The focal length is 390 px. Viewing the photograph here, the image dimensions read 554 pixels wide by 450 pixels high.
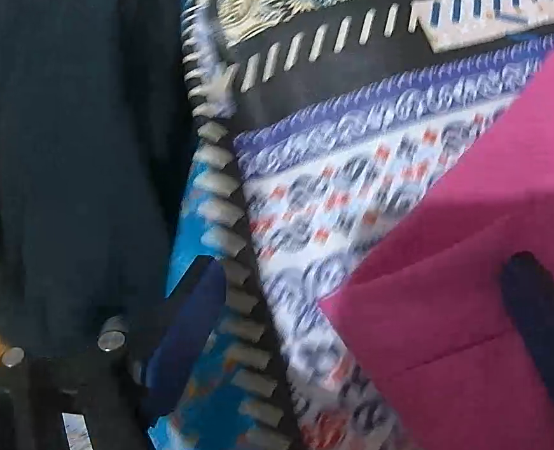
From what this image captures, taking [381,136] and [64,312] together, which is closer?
[381,136]

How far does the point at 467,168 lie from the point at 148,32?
0.531ft

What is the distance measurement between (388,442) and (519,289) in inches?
2.35

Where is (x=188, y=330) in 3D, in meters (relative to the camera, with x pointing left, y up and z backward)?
(0.022, -0.026, -0.093)

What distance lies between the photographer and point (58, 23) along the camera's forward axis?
7.74 inches

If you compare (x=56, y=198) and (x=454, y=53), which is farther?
(x=56, y=198)

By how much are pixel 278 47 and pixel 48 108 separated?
0.458 ft

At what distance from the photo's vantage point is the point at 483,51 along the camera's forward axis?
12.6 cm

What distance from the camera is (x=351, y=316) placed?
115 mm

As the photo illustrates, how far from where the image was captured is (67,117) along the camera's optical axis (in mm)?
171

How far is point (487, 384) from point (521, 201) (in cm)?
5.6

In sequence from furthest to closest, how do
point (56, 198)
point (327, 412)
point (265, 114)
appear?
point (56, 198) > point (265, 114) > point (327, 412)

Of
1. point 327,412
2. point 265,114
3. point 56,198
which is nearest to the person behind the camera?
point 327,412

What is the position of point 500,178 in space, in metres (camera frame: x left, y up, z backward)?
(-0.068, 0.013, -0.105)

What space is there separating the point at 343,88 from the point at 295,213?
0.050 meters

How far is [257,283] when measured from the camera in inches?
5.33

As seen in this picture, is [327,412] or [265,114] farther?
[265,114]

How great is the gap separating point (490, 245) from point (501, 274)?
0.034 ft

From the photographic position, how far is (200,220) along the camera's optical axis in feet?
0.446

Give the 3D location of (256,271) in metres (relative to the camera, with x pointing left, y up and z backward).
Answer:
(0.008, -0.016, -0.136)

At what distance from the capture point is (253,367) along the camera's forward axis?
12.7 centimetres

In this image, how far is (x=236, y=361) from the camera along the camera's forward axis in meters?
0.128

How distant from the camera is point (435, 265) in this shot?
108 mm
